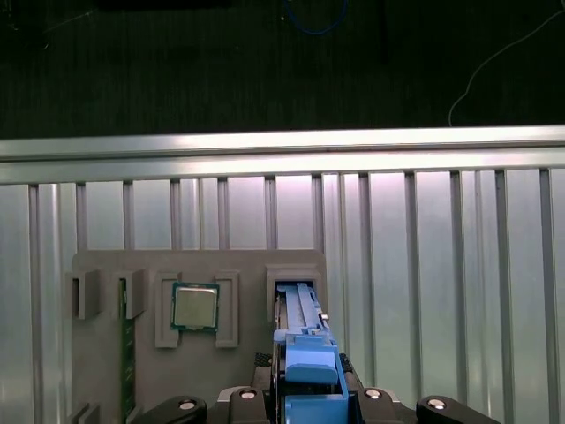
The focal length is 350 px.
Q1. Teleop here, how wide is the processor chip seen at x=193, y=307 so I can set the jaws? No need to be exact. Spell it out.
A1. thirty-six millimetres

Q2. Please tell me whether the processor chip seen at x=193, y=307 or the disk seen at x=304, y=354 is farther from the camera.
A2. the processor chip

